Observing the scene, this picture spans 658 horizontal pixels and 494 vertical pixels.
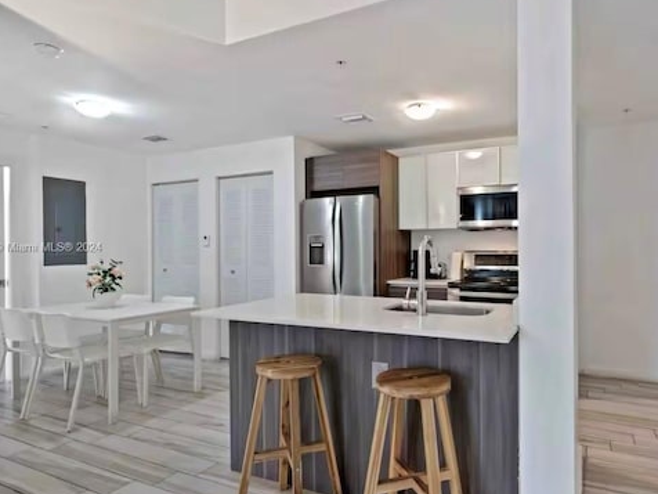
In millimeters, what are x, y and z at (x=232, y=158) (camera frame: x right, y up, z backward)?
(-1024, 960, -4992)

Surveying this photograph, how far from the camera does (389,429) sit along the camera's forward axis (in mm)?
2030

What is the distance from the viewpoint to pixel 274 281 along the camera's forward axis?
4743mm

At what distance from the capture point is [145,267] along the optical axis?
5.68 metres

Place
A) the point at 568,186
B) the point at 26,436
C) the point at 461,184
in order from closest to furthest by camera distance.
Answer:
the point at 568,186 → the point at 26,436 → the point at 461,184

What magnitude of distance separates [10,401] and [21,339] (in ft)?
2.15

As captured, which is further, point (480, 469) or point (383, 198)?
point (383, 198)

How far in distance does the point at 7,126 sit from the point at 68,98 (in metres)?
1.28

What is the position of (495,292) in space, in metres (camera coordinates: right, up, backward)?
(1.49, -0.41, -3.86)

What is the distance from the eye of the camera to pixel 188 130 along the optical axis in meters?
4.39

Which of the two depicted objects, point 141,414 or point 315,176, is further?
point 315,176

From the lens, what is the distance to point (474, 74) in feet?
8.95

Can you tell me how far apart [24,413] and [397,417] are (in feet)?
9.78

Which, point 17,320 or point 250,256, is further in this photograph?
point 250,256

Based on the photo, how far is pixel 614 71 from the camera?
2.62 metres

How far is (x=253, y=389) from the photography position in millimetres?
2463

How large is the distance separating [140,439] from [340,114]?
9.05ft

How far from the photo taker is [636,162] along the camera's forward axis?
12.0ft

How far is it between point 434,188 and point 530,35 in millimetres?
2832

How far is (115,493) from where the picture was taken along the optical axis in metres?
2.32

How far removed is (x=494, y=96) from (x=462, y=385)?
7.24 feet

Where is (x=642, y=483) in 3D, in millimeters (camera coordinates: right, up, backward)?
(1588, -1200, -2118)

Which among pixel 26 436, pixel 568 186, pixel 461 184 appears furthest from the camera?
pixel 461 184
